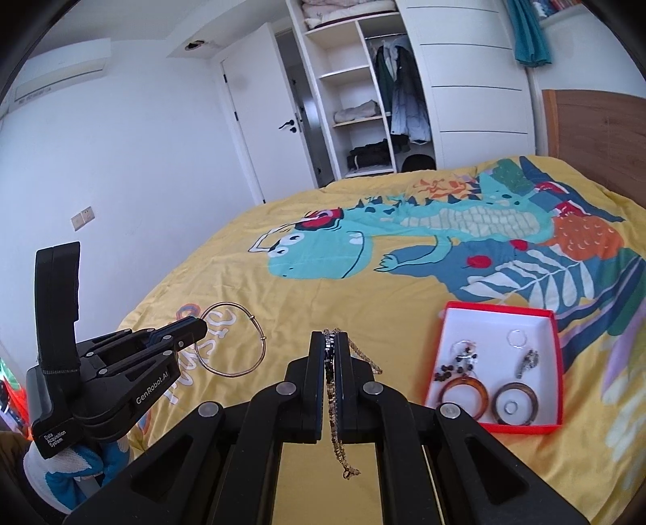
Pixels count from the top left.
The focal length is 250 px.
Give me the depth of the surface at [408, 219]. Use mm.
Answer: 742 mm.
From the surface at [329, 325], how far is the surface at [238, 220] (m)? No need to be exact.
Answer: 1.03 m.
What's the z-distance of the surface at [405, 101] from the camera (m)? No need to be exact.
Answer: 1.22 m.
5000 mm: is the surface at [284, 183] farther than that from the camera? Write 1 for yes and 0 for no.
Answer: 0
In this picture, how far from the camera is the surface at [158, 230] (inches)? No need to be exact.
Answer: 59 in.
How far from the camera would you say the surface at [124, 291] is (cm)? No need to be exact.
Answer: 123 cm.
